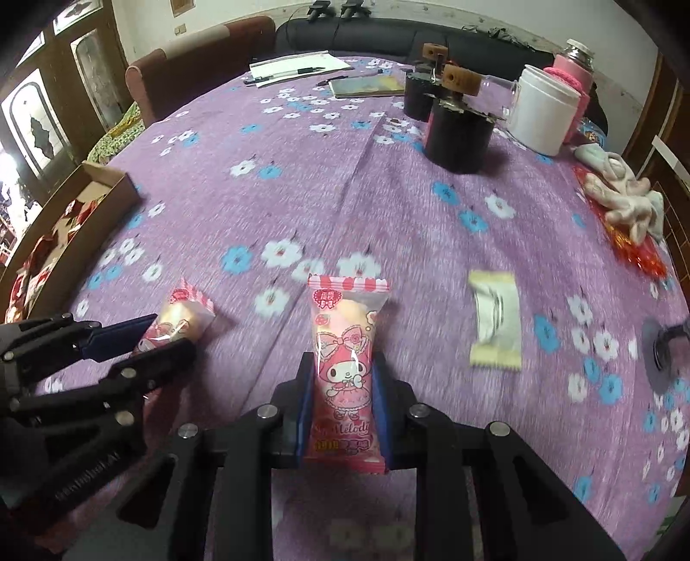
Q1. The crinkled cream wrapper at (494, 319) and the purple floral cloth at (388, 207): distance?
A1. 0.106 m

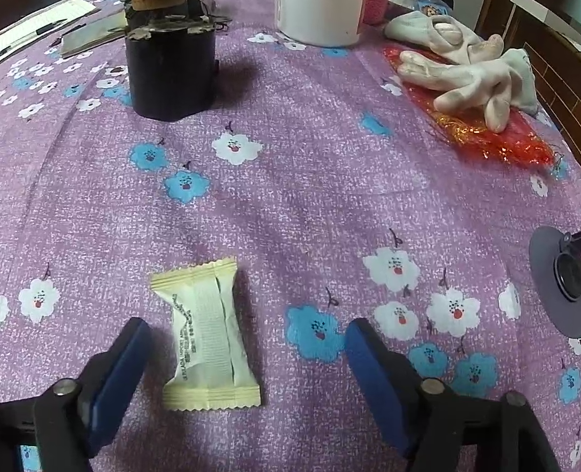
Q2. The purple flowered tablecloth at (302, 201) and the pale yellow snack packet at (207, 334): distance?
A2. 0.081 m

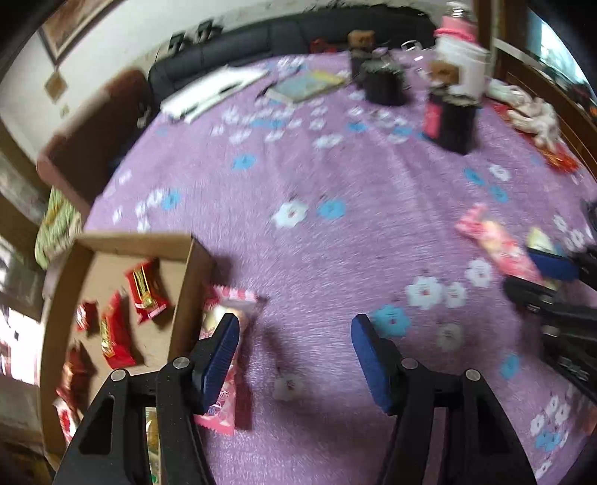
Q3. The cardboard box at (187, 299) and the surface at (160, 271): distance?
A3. 0.065 m

